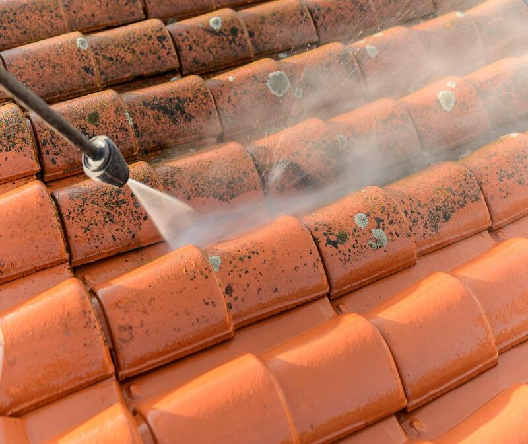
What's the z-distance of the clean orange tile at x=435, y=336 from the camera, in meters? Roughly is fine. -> 1.3
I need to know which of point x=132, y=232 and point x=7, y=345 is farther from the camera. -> point x=132, y=232
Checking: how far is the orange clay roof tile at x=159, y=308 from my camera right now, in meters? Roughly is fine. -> 1.2
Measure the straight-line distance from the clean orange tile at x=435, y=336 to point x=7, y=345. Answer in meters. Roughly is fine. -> 0.7
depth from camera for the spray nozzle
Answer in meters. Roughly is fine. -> 1.1
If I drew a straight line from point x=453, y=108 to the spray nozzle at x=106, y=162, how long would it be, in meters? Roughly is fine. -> 0.9
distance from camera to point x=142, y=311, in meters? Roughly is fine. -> 1.2
